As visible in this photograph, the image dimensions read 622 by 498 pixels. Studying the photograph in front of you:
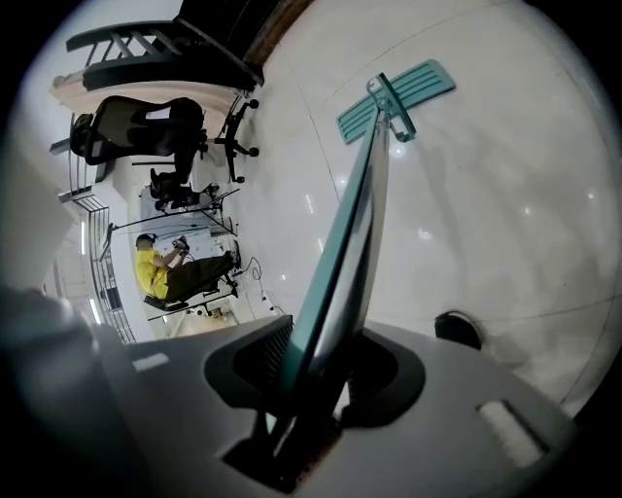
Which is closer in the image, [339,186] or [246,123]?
[339,186]

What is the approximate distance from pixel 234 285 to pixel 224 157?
2138 millimetres

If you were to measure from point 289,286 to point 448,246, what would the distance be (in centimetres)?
80.5

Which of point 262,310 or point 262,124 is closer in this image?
point 262,124

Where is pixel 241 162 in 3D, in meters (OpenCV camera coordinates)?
(-0.621, -0.742, 1.112)

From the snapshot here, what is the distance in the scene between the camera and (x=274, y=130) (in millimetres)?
665

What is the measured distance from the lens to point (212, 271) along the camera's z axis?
1.518m

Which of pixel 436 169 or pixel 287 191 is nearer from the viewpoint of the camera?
pixel 436 169

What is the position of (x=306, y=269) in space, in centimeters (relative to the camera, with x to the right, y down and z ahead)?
(-2.8, 10.9, 70.9)

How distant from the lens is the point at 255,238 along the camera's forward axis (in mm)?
1162

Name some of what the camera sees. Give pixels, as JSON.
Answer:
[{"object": "pale tiled floor", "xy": [505, 195]}]

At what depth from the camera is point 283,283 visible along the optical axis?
935 millimetres

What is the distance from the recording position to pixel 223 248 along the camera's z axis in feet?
9.025

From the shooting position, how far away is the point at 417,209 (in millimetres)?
305

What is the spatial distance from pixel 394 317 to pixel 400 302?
6.2cm

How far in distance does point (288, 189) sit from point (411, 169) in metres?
0.536

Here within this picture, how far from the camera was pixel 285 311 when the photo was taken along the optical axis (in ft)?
3.341

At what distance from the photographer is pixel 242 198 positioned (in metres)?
1.223
